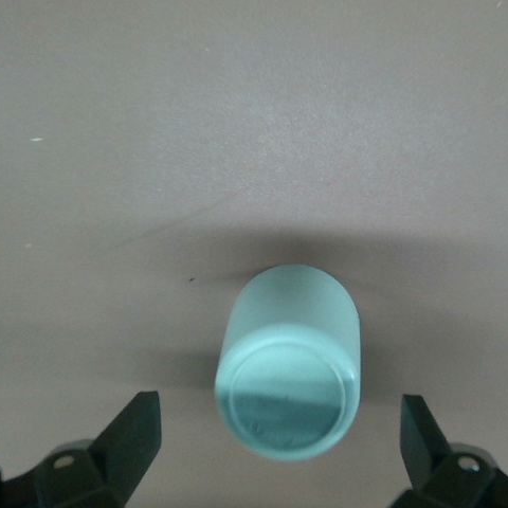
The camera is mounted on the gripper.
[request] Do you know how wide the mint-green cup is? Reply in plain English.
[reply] My estimate is 0.053 meters.
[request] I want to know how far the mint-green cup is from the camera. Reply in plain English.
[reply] The camera is 0.150 meters from the mint-green cup.
